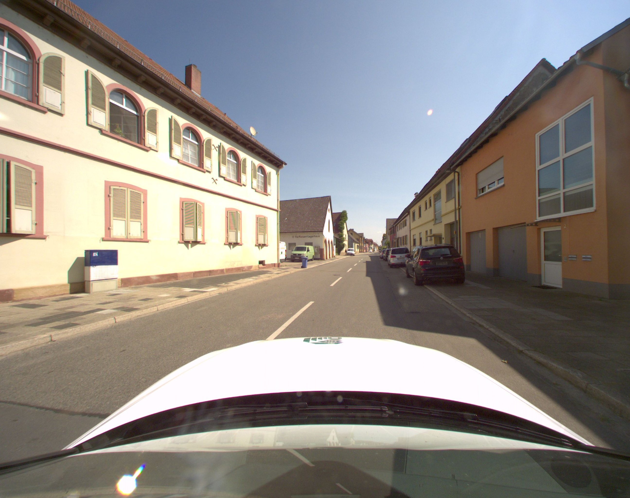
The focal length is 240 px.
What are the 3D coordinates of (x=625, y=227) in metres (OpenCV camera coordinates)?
(7.88, -0.51, 6.06)

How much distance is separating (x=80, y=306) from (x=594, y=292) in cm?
1342

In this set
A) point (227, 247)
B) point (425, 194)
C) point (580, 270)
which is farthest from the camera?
point (425, 194)

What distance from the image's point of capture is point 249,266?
15.4 metres

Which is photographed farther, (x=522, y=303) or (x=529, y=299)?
(x=529, y=299)

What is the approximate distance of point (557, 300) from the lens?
613 centimetres

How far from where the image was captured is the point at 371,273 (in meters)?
14.8

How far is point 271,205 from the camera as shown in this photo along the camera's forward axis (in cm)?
1804

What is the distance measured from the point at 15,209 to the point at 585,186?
15700 mm

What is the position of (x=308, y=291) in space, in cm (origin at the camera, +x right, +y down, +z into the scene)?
(-38, 158, 853)

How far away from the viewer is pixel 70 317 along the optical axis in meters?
4.97

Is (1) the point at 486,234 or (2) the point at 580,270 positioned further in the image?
(1) the point at 486,234

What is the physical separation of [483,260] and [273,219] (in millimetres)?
13926

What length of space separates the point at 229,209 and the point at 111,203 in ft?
19.3

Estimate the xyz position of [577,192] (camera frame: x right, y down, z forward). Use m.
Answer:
(7.69, -1.62, 7.04)

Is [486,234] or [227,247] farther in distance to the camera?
[227,247]

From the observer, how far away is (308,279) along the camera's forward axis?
12126 millimetres

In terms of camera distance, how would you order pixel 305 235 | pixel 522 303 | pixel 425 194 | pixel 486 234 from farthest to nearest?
1. pixel 305 235
2. pixel 425 194
3. pixel 486 234
4. pixel 522 303

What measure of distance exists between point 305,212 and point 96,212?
95.6 ft

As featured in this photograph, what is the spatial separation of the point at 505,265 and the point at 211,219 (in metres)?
14.6

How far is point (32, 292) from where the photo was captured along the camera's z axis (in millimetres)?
6654

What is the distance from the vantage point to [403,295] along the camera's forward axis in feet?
26.0

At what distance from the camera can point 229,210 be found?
45.4 feet
